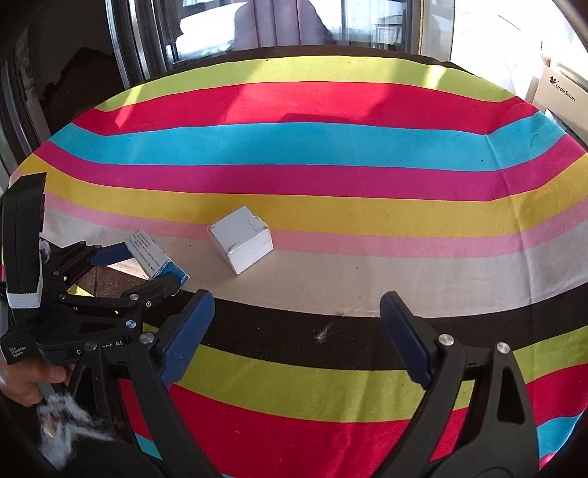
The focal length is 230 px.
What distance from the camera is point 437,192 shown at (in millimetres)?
221

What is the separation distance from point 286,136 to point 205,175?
118 millimetres

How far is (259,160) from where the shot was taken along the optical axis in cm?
27.6

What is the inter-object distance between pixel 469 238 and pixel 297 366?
0.680ft

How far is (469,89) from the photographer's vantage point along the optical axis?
0.709ft

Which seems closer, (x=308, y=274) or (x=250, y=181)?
(x=308, y=274)

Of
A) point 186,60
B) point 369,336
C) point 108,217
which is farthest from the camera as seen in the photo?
point 186,60

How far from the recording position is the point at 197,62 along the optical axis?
279mm

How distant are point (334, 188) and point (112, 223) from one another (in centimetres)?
32.0

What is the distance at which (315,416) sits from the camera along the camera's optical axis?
4.65 inches

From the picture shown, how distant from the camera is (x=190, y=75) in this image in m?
0.281

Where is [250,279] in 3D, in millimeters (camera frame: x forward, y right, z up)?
(195, -43, -47)

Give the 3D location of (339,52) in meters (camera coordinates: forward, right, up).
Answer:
(0.247, 0.058, 0.249)

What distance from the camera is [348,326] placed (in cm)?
16.4

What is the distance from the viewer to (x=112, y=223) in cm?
25.2

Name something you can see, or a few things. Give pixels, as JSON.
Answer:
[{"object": "white Little Swan appliance", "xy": [562, 96]}]

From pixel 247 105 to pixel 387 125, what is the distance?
19.4cm

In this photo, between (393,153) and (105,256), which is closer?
(105,256)
